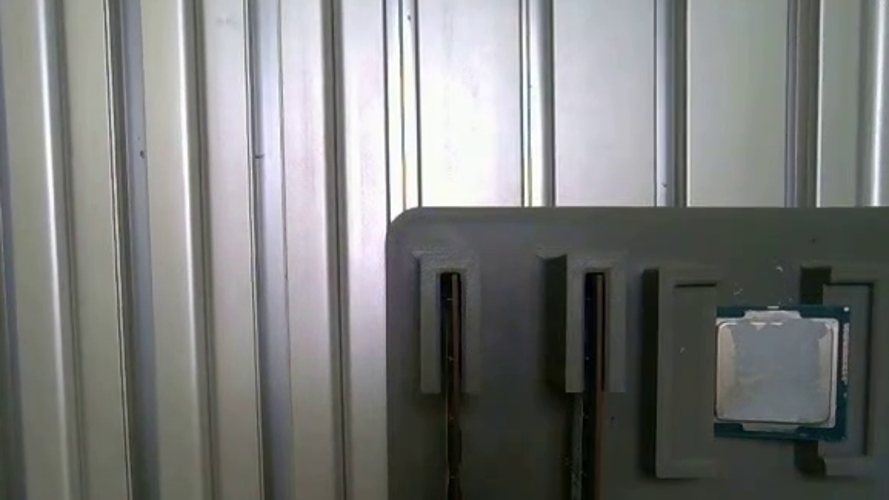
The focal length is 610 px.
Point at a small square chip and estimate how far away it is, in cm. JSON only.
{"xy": [782, 357], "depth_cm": 16.3}
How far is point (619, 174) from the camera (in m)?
0.175
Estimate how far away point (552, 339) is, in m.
0.163
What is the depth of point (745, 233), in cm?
16.9
